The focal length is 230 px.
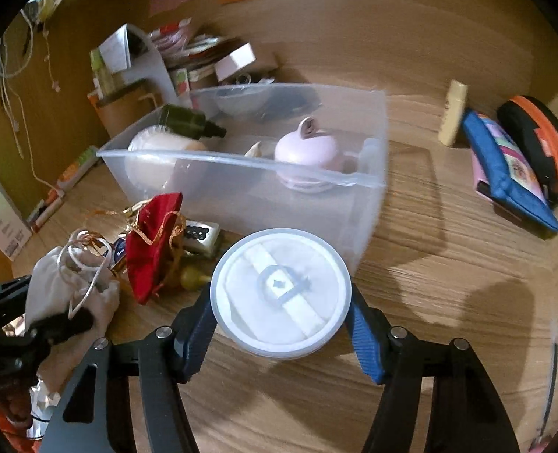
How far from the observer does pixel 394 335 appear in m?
0.07

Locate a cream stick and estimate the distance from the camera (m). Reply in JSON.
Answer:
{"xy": [452, 111], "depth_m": 0.211}

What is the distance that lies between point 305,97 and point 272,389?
0.26 m

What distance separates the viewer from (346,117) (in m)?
0.21

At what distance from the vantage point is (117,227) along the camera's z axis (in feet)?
0.65

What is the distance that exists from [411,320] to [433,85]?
0.33 m

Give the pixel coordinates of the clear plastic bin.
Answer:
(246,163)

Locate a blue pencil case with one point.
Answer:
(504,170)

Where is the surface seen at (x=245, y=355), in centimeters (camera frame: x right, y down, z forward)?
(-2.0, 7.5, 11.5)

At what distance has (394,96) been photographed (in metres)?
0.28

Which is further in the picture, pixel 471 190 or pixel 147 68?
pixel 147 68

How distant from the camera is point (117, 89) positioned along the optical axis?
10.34 inches

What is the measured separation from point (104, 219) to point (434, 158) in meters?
0.41

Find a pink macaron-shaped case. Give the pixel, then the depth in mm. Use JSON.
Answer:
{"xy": [308, 152], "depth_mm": 172}

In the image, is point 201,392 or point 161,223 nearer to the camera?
point 201,392

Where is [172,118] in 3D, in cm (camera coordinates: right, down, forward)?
(-12.3, -12.5, 22.0)

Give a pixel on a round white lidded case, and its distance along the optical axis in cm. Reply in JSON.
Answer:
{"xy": [281, 292], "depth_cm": 9.6}

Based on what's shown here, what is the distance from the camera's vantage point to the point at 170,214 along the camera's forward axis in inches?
4.91

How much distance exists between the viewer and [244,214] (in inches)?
5.90

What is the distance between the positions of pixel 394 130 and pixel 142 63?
0.40m

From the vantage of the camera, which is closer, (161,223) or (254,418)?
(254,418)

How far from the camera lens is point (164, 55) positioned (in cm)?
24.2

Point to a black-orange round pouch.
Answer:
(541, 137)
